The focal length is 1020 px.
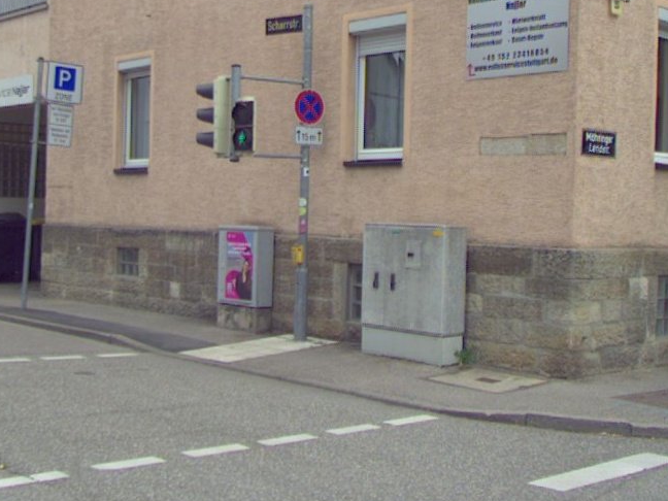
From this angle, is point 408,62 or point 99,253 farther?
point 99,253

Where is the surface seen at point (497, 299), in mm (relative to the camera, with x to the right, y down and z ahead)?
(1644, 481, 10723)

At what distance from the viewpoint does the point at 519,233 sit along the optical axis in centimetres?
1061

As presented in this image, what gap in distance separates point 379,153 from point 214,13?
11.3 feet

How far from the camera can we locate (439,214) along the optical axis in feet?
37.0

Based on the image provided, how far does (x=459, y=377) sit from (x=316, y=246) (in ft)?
10.4

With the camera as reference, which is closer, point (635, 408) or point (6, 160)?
point (635, 408)

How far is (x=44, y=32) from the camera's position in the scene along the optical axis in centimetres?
1758

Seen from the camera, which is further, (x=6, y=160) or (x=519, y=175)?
(x=6, y=160)

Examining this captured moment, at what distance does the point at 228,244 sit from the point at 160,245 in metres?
1.94

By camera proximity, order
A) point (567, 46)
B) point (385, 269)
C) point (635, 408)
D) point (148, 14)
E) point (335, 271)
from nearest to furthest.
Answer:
point (635, 408), point (567, 46), point (385, 269), point (335, 271), point (148, 14)

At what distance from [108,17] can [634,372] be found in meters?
9.49

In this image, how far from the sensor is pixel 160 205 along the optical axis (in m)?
14.8

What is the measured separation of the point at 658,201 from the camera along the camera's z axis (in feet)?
36.9

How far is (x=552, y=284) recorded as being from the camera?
10.3 metres

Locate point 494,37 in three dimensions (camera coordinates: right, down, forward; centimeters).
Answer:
(162, -211, 1075)

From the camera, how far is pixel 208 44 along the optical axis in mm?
13955

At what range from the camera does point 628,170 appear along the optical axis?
10.8 metres

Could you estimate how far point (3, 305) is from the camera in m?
15.4

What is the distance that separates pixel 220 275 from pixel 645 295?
5232 mm

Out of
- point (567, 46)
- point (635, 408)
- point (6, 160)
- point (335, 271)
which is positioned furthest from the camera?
point (6, 160)

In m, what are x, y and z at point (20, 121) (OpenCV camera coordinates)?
(-6.90, -2.72, 21.84)

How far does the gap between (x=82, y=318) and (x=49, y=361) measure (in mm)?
3476
